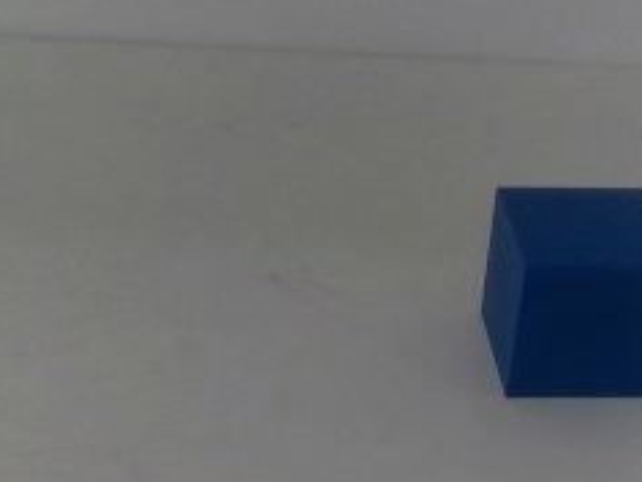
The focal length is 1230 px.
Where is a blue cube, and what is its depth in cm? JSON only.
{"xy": [580, 287], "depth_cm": 38.0}
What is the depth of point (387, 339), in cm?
43.1
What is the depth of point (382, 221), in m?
0.50
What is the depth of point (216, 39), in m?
0.65
